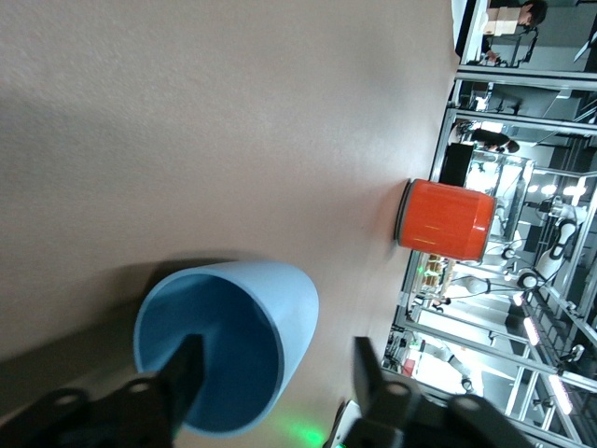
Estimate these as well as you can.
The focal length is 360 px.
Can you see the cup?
yep

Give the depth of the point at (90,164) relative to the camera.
around 13.3 centimeters

